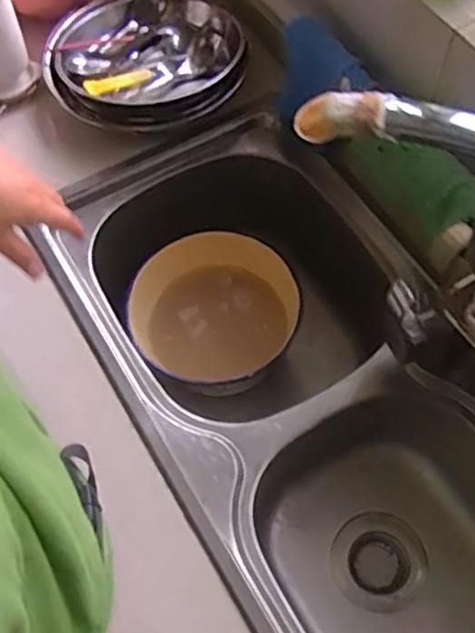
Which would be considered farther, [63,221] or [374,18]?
[374,18]

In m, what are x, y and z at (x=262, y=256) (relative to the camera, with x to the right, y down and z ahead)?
(0.035, -0.081, 0.898)

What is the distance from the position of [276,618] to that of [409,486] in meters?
0.28

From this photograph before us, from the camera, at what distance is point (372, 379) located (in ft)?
2.39

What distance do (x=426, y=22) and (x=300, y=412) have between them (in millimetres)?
423

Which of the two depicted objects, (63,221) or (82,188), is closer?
(63,221)

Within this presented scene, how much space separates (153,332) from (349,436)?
0.30 m

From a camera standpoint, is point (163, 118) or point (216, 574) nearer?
point (216, 574)

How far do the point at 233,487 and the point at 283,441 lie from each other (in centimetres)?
7.9

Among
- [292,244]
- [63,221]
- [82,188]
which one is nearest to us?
[63,221]

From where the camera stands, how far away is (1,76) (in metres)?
0.88

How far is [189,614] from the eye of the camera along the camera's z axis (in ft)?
1.90

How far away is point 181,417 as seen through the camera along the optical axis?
69.4 cm

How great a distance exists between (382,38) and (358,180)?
6.42 inches

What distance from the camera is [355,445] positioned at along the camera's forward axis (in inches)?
31.74

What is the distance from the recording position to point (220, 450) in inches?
26.02

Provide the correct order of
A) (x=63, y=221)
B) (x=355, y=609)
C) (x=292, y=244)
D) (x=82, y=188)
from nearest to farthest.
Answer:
(x=63, y=221) → (x=355, y=609) → (x=82, y=188) → (x=292, y=244)

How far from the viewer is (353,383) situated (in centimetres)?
70.8

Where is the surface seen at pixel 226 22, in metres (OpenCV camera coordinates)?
(-0.015, -0.395, 0.916)

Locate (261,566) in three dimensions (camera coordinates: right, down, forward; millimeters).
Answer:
(23, 240, 606)

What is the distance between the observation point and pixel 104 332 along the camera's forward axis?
0.74 m

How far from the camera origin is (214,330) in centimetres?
89.5

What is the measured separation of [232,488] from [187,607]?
11.9cm
